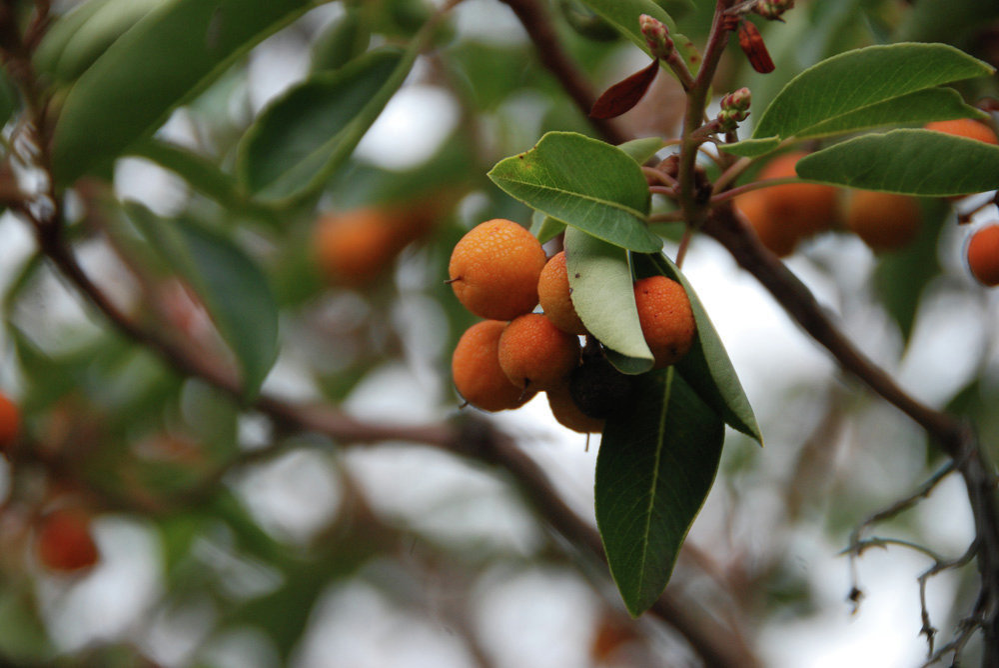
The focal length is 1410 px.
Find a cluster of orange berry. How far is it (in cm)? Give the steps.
Pixel: (550, 333)
Edge pixels: (449, 281), (672, 363)
Span in pixels = √((672 - 449)² + (363 - 281)²) = 238 px
Physical span ≈ 2.9 cm
Distance from the camera = focal length × physical span / span in pixels = 1410 × 2.9 / 238 = 17.2 cm
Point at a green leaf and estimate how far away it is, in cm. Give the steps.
Pixel: (653, 482)
Edge pixels: (631, 614), (673, 370)
Span in pixels = √((673 - 631)² + (614 - 370)²) = 248 px
Physical span ≈ 3.0 cm
Distance from the camera = focal length × physical span / span in pixels = 1410 × 3.0 / 248 = 17.1 cm
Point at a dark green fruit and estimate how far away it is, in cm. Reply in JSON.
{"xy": [599, 387], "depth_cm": 16.8}
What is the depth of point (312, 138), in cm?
21.9
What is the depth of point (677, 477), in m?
0.173
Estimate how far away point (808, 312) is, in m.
0.205
